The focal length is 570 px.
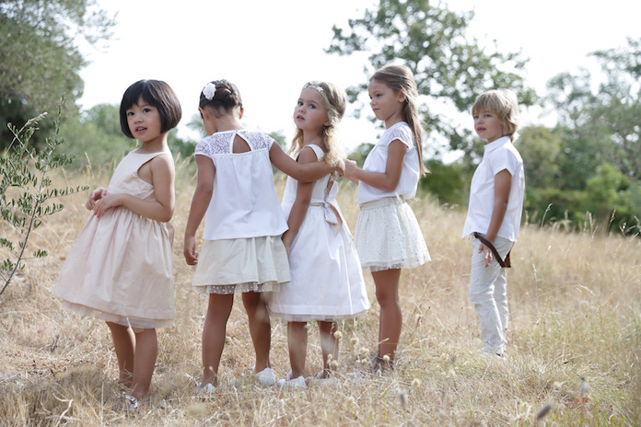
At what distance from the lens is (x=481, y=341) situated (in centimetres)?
415

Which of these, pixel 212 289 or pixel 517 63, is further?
pixel 517 63

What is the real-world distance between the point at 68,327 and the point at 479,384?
2935 millimetres

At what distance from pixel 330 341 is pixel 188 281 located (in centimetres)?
244

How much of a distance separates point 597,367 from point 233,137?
2599mm

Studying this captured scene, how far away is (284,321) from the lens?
4.59m

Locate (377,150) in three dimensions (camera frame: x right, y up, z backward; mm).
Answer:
(344, 383, -3453)

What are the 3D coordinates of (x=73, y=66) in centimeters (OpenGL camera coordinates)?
(-410, 243, -941)

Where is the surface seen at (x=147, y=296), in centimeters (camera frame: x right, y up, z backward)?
(-89, -43, -291)

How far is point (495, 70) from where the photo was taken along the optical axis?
709 inches

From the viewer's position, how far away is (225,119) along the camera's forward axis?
3092mm

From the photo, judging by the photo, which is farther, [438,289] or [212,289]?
[438,289]

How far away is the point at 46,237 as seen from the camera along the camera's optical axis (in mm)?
5852

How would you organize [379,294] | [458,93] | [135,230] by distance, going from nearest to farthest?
[135,230] < [379,294] < [458,93]

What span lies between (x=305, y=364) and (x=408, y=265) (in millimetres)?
918

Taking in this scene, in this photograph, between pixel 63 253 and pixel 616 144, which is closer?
pixel 63 253

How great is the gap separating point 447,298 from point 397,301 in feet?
6.79

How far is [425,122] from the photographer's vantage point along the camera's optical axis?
3.66 m

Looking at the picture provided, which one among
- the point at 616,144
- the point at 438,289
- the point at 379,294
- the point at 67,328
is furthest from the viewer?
the point at 616,144

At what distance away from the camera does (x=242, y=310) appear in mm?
4730

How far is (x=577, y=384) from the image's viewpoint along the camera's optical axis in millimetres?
3029

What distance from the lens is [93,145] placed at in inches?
679

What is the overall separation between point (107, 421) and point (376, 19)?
17.2 meters
